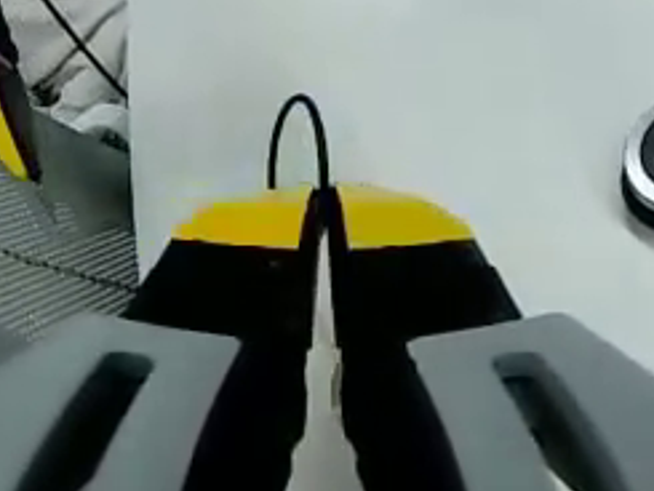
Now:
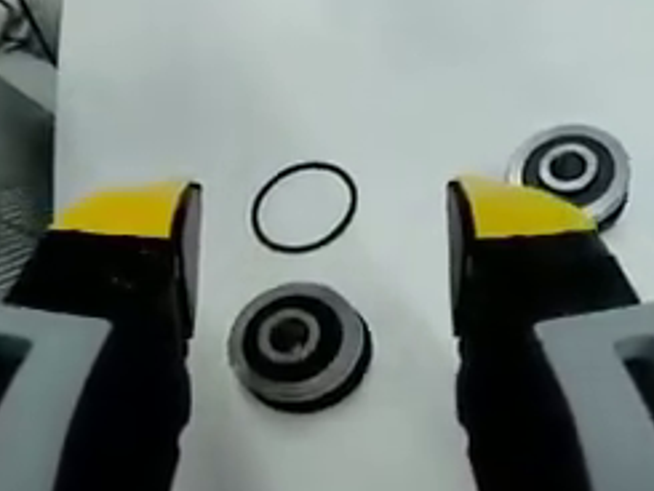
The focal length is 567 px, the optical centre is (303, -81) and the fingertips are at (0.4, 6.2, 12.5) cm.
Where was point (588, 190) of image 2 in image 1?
out of view
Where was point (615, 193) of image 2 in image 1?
out of view
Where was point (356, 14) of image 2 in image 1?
[424, 4]
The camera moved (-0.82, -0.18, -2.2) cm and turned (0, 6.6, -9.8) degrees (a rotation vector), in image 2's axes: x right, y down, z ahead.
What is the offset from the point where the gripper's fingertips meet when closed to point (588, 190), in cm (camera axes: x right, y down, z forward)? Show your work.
Same point in image 1: out of view, so can't triangulate
Depth ≈ 14.6 cm
Right of the camera ≈ 8.9 cm
Down from the camera ≈ 8.5 cm
Offset = (right, down, depth) - fingertips = (8.9, 8.5, 14.6) - (0.4, 6.2, 12.5) = (8.5, 2.3, 2.1) cm
Between the fingers? no
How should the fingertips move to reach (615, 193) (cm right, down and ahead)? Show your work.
Same point in image 1: out of view, so can't triangulate
Depth ≈ 14.2 cm
Right of the camera ≈ 9.7 cm
Down from the camera ≈ 8.5 cm
Offset = (right, down, depth) - fingertips = (9.7, 8.5, 14.2) - (0.4, 6.2, 12.5) = (9.3, 2.3, 1.7) cm
Between the fingers? no
